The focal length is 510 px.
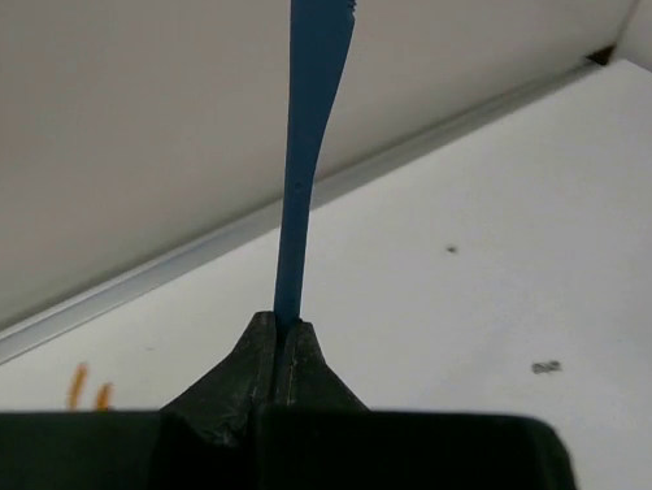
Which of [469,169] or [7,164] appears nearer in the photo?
[7,164]

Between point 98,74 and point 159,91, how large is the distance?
0.059 meters

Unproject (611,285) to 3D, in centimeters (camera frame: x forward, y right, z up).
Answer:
(57.5, 31.7, -4.5)

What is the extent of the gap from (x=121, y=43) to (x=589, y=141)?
0.625 metres

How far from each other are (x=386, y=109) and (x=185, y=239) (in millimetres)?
313

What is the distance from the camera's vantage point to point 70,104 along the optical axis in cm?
44.3

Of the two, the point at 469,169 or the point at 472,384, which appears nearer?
the point at 472,384

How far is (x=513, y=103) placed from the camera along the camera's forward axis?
805 millimetres

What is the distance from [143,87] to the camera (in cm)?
47.2

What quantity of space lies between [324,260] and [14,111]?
33.8 centimetres

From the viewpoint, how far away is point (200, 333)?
20.92 inches

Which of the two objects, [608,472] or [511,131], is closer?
[608,472]

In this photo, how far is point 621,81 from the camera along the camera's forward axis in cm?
83.6

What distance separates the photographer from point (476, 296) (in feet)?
1.849

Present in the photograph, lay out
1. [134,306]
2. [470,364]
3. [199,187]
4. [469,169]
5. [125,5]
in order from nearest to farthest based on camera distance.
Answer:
[125,5] < [470,364] < [134,306] < [199,187] < [469,169]

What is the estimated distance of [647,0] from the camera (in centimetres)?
84.0

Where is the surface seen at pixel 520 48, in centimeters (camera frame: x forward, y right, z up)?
(76.6, 28.2, 28.4)

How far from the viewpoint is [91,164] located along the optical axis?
19.33 inches

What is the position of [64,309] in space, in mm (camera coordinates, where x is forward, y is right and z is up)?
(561, -297, -74)

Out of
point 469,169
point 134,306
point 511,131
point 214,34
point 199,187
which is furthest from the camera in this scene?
point 511,131

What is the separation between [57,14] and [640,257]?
0.638 m

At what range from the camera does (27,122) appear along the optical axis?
16.97 inches

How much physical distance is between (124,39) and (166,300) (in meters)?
0.267
